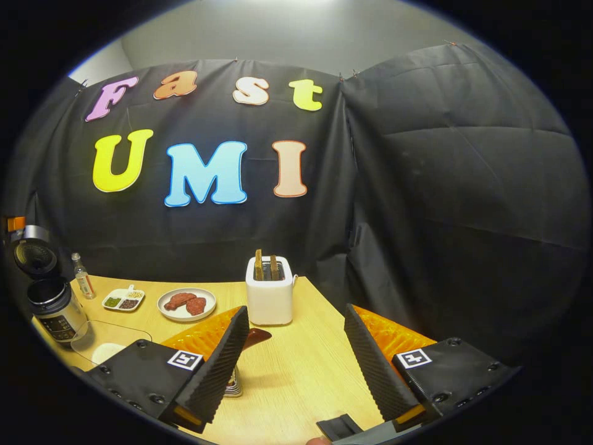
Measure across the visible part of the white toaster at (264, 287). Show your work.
Physical size ≈ 11.6 cm
Endpoints: (246, 286), (293, 290)
Size in the image = √((293 - 246)² + (290 - 286)²) = 47 px
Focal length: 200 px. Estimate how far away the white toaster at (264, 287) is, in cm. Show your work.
Depth = focal length × physical size / size in the image = 200 × 11.6 / 47 = 49.4 cm
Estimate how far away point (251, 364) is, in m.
0.328
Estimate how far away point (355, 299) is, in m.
0.909
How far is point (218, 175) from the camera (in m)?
0.779
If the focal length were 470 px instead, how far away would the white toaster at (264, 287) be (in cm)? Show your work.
Depth = focal length × physical size / size in the image = 470 × 11.6 / 47 = 116.0 cm
